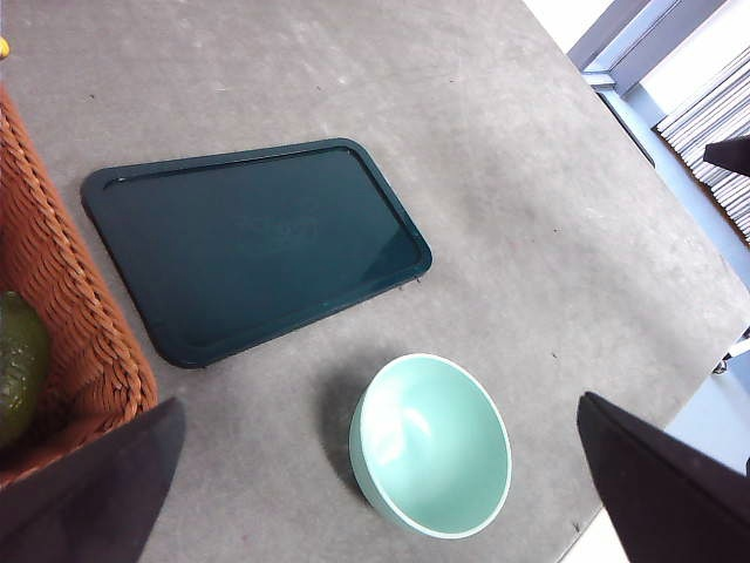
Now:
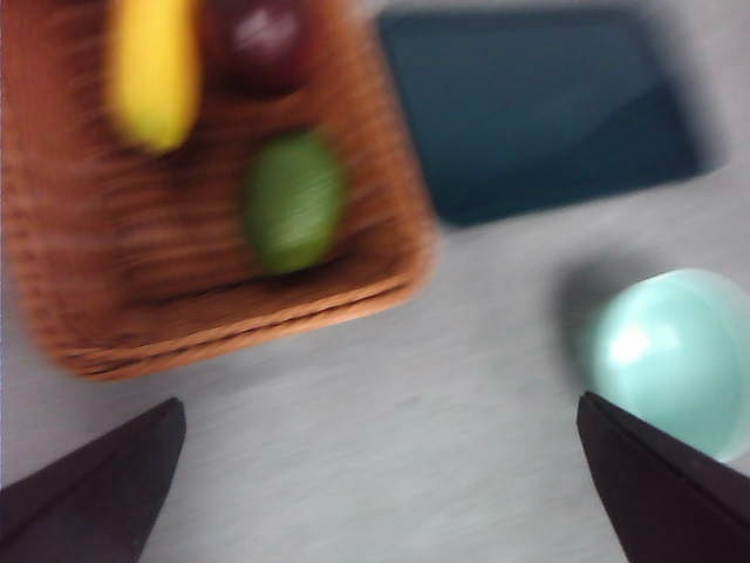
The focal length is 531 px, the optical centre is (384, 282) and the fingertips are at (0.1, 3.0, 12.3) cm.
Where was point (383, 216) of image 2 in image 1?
[97, 370]
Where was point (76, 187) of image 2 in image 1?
out of view
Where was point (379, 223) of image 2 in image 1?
[94, 380]
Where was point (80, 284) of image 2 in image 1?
out of view
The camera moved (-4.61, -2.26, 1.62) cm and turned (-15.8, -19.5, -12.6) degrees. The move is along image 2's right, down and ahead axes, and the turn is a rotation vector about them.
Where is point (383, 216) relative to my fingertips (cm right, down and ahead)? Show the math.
In image 1: (97, 370)
Lens distortion: small
Without the rotation = (97, 370) rotated by (15.8, 19.5, 12.6) degrees = (304, 181)
Shift in x = 304 - 383 = -79 px
Pixels from centre = 304 - 384 = -80 px
Depth = (focal length * move right - pixels from centre * move ahead) / shift = (531 * (-4.61) - (-80) * 1.62) / (-79) = (-2447.91 - (-129.6)) / (-79) = -2318.31 / (-79) = 29.3 cm
Right of the camera = (x - centre x) * depth / focal length = (383 - 384) * 29.3 / 531 = -0.1 cm
Down from the camera = (y - centre y) * depth / focal length = (216 - 282) * 29.3 / 531 = -3.6 cm
Offset = (right, down, depth) - fingertips = (-0.1, -3.6, 29.3) - (0.1, 3.0, 12.3) = (-0.2, -6.6, 17.0) cm
Would closing now pinch that exact spot? no
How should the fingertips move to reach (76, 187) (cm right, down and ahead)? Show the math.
In image 1: out of view, so can't triangulate
Depth: about 28.3 cm
Right of the camera: about -16.2 cm
Down from the camera: about -5.0 cm
Offset = (right, down, depth) - fingertips = (-16.2, -5.0, 28.3) - (0.1, 3.0, 12.3) = (-16.3, -8.0, 16.0) cm
Would closing now pinch that exact spot? no
